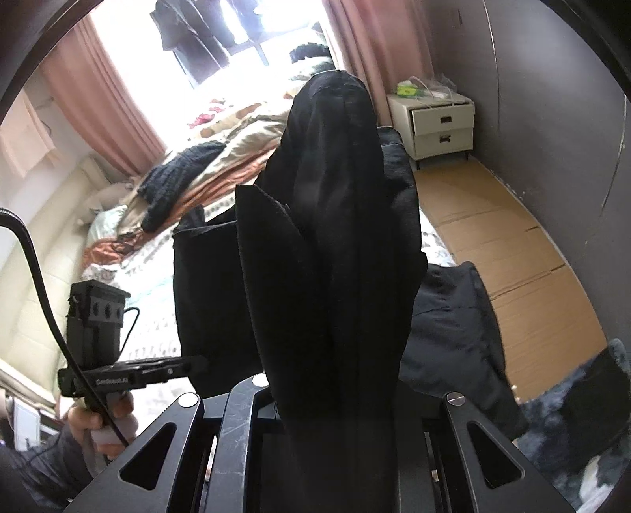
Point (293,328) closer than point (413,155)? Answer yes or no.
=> yes
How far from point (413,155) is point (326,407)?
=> Around 151.1 cm.
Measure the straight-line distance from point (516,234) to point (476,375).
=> 98.6 cm or so.
